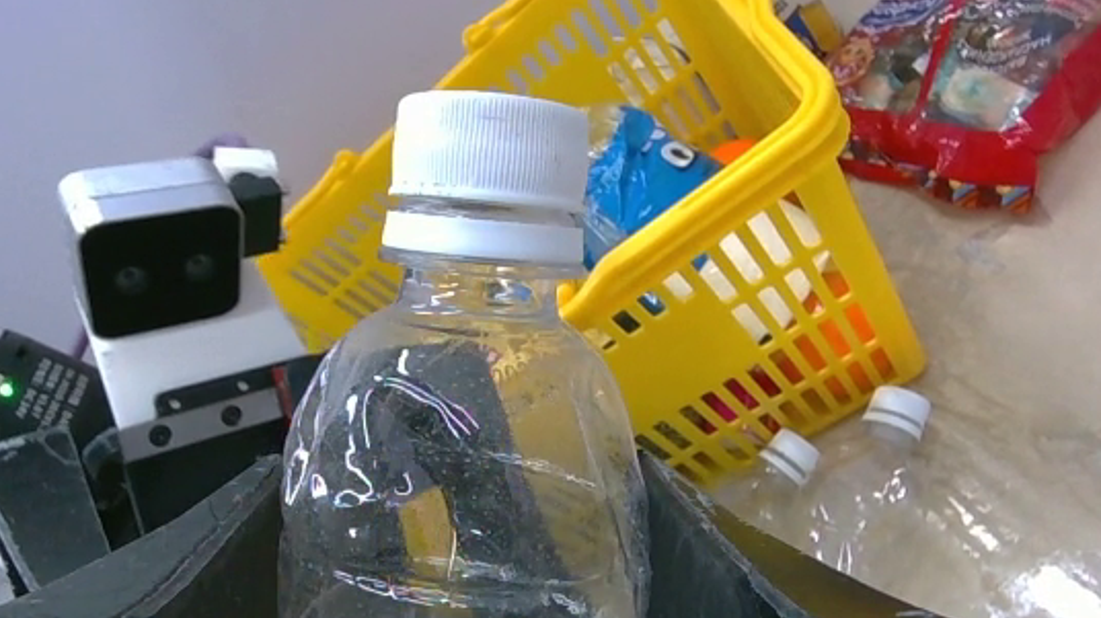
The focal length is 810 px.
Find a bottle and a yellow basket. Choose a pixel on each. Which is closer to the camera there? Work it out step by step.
Bottle: at (457, 485), depth ≈ 10.9 cm
Yellow basket: at (785, 280), depth ≈ 40.3 cm
Comparison: 10.9 < 40.3
Closer to the camera: bottle
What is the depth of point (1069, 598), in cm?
38.4
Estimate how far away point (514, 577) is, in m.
0.11
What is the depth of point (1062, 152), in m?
0.49
